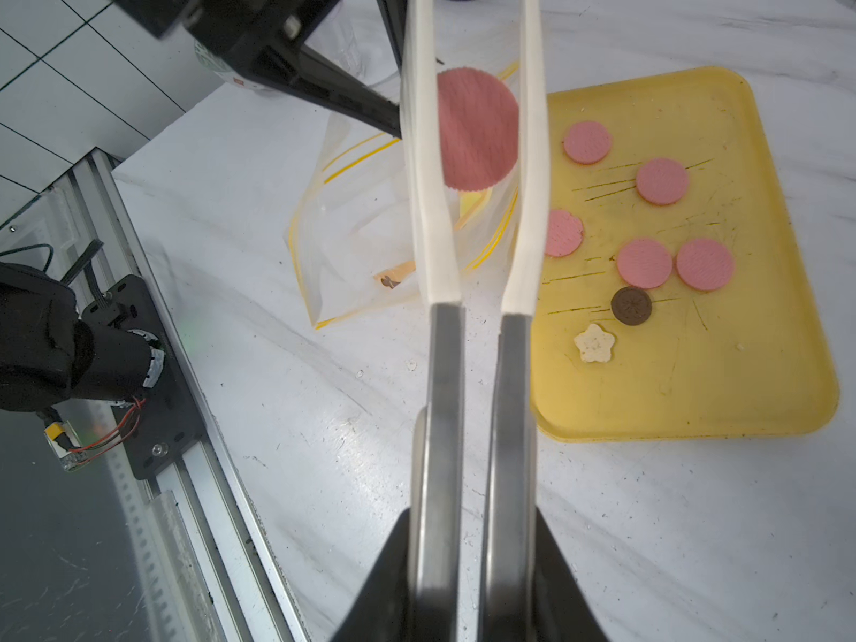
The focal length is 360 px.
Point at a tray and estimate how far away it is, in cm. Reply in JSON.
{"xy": [721, 368], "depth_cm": 27.5}
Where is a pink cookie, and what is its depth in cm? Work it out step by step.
Pixel: (642, 259)
Edge pixels: (627, 242), (661, 284)
Span in the image = √((661 - 627)² + (284 - 242)²) = 54 px
Physical span ≈ 4.3 cm
Distance from the camera = focal length × physical span / span in the image = 360 × 4.3 / 54 = 28.7 cm
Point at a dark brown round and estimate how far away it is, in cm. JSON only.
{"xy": [632, 304], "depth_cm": 29.4}
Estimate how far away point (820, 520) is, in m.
0.24
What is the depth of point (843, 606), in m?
0.23
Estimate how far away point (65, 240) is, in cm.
42.2
